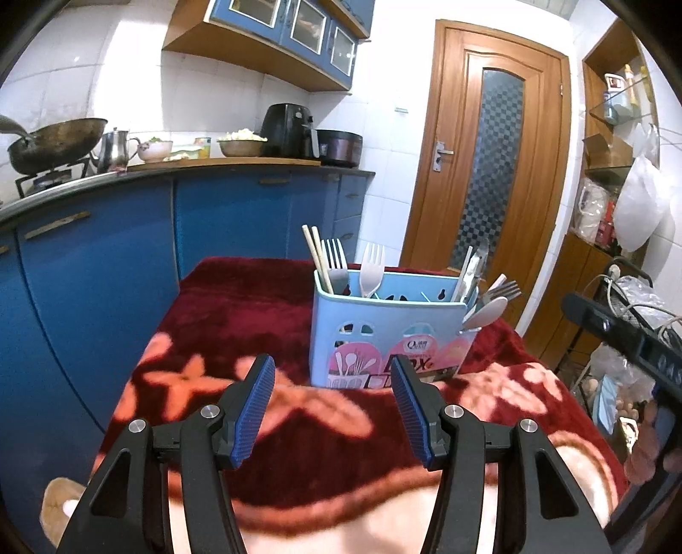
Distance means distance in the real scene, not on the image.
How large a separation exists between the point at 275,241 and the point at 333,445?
80.0 centimetres

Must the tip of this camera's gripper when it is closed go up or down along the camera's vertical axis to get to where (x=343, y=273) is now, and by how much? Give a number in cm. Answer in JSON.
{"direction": "up", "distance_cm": 5.4}

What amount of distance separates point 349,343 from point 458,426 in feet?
0.57

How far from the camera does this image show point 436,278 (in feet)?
0.96

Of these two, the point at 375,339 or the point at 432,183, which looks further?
the point at 432,183

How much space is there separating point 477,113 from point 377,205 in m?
0.85

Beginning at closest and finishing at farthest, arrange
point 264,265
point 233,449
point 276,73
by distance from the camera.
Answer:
point 233,449, point 264,265, point 276,73

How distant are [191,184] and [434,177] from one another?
1.27 meters

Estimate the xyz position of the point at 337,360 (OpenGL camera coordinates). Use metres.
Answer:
(0.002, -0.065, -0.247)

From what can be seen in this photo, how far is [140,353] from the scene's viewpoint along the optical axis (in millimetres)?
512

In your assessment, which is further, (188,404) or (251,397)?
(188,404)

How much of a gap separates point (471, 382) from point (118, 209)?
663mm

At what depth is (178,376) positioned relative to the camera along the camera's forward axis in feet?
0.77

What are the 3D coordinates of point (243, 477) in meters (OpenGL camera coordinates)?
(-0.071, -0.144, -0.159)

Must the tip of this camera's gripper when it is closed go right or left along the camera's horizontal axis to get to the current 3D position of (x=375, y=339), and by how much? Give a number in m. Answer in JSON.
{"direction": "right", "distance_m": 0.037}

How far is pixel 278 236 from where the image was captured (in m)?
0.91

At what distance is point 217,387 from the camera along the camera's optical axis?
23.3cm

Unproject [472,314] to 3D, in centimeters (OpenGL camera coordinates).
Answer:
(14.1, -2.3, -24.5)

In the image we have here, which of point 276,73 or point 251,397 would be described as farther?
point 276,73

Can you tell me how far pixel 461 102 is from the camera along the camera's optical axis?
3.501ft

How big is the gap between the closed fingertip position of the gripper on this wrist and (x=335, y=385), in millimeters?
148

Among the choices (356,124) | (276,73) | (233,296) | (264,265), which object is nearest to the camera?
(233,296)

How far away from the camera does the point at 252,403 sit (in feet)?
0.27

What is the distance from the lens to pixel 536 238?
1163 mm

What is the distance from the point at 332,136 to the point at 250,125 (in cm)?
44.4

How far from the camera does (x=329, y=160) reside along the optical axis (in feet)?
4.23

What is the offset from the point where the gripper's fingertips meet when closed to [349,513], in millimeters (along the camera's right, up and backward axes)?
(11, -130, -14)
